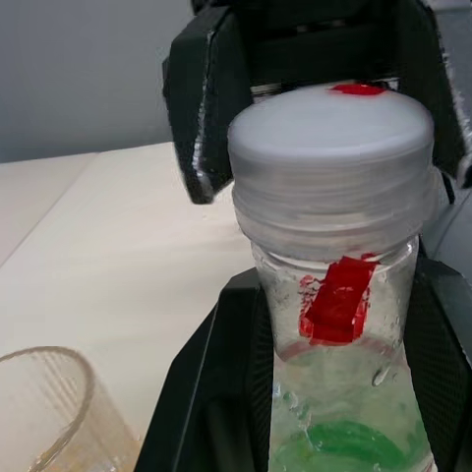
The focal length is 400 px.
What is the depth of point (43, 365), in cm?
17.2
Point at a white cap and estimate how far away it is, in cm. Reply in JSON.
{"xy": [334, 176], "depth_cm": 5.5}
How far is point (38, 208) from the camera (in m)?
0.483
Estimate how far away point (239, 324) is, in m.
0.068
